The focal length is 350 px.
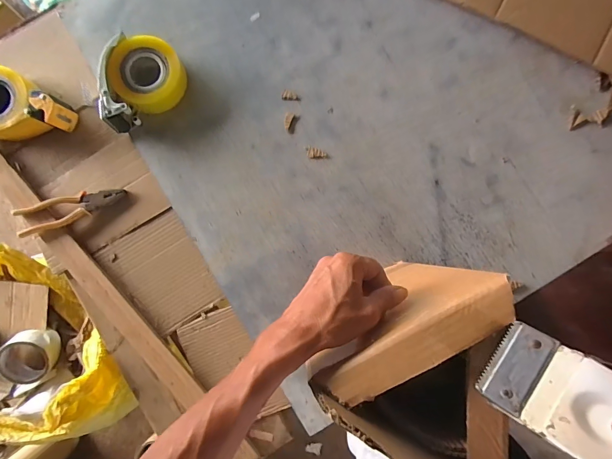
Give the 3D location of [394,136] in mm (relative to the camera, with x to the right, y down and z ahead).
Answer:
(164, -174, 643)

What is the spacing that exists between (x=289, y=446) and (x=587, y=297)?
112.1 centimetres

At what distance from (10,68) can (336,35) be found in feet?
1.96

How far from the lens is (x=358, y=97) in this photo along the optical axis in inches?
25.57

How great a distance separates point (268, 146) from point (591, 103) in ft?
1.99

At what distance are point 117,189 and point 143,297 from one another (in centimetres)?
20.0

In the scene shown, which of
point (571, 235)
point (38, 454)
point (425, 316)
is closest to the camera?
point (425, 316)

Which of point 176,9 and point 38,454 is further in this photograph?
point 38,454

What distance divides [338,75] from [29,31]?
0.59 meters

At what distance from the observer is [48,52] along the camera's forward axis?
25.17 inches

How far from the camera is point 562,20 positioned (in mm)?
637

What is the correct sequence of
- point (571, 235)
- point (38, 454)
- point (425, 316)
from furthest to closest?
point (38, 454) → point (571, 235) → point (425, 316)

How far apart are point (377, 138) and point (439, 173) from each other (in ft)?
0.43

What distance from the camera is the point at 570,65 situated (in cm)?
64.9

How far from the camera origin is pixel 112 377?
0.65 metres

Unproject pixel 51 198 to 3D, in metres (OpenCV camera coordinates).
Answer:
(-0.452, -0.055, 0.613)

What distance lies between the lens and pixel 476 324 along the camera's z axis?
294 millimetres

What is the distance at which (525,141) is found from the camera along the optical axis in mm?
645

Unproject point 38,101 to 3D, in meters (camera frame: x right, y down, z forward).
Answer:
(-0.451, -0.216, 0.581)

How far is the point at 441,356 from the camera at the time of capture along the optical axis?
291mm

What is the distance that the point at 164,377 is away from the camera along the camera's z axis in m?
0.62

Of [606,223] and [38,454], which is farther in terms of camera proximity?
[38,454]
